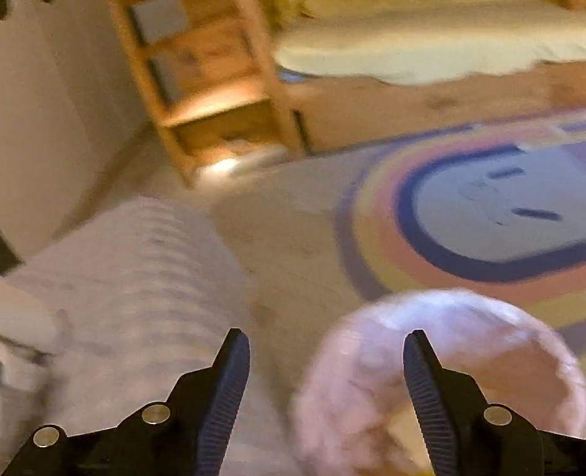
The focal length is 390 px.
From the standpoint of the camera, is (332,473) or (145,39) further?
(145,39)

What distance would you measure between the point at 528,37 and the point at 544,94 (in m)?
0.226

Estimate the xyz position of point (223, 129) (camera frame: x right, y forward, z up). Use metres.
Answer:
(-0.277, 1.460, 0.425)

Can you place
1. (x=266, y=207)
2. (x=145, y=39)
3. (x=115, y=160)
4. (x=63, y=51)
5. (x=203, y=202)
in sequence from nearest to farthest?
(x=266, y=207)
(x=203, y=202)
(x=63, y=51)
(x=115, y=160)
(x=145, y=39)

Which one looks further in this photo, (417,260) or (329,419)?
(417,260)

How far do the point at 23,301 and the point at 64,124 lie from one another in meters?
1.653

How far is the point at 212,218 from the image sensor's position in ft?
4.111

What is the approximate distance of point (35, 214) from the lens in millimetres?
1343

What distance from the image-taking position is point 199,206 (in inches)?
53.10

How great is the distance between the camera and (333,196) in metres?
1.134

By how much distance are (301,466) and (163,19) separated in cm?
283.3

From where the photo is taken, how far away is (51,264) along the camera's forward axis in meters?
0.444

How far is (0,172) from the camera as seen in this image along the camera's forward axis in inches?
45.92

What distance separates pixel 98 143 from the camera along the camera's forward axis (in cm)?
181.8

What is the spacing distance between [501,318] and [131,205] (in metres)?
0.483

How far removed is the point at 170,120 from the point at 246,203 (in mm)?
456

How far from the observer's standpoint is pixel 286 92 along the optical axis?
121.5 cm

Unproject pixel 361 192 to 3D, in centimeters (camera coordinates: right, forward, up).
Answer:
(19.7, 110.3, 13.2)

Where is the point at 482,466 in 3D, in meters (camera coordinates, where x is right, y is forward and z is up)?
(0.037, 0.061, -0.046)

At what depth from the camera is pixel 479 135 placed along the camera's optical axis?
1.160 meters

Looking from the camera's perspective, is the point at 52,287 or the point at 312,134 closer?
the point at 52,287

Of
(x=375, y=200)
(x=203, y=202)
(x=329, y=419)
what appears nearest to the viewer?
(x=329, y=419)

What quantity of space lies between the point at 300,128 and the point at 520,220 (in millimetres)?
800
